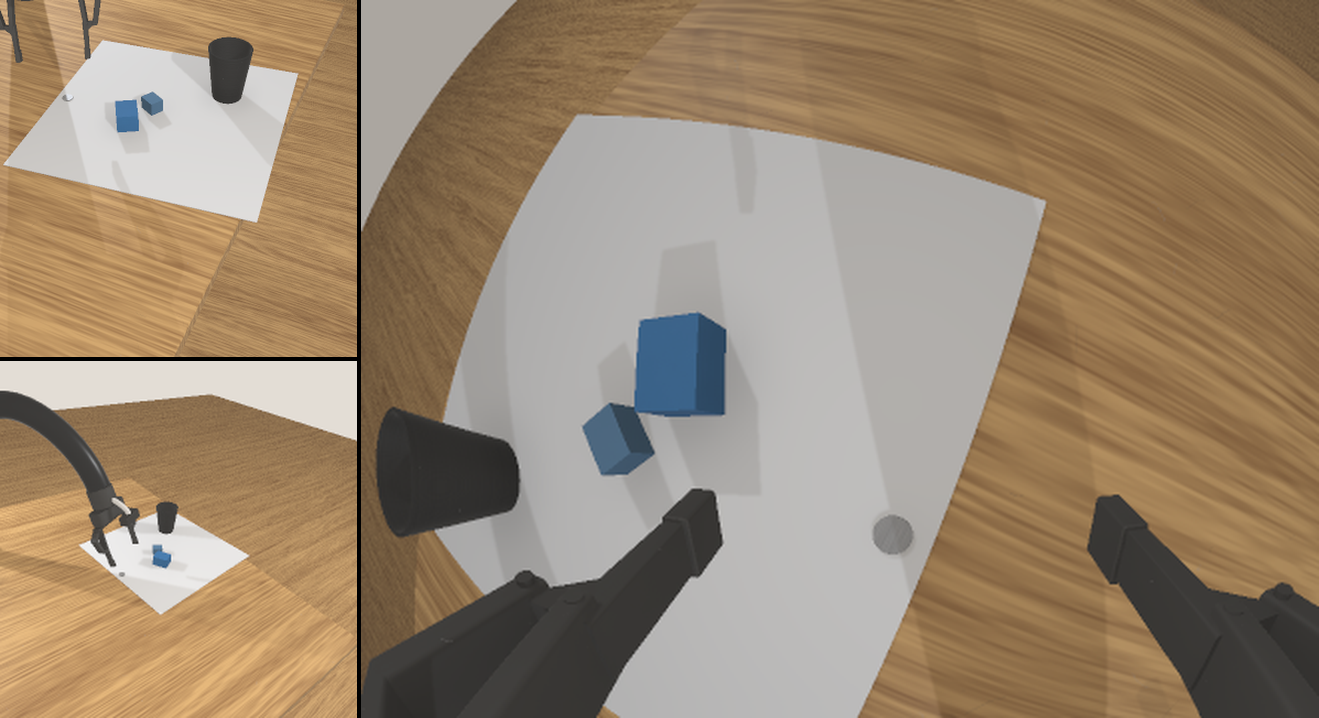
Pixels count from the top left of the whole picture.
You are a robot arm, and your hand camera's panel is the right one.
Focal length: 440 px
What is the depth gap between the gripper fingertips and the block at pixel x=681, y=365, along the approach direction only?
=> 82 mm.
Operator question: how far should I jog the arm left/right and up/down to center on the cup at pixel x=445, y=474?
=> Left 270 mm, down 24 mm.
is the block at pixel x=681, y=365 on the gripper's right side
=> No.
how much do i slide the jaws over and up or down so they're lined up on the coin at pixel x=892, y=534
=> Left 7 mm, down 50 mm.
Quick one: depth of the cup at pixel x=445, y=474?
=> 149 mm.
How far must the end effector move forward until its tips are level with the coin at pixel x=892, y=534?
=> 80 mm.
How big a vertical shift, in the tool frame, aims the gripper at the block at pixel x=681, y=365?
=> Up 33 mm.
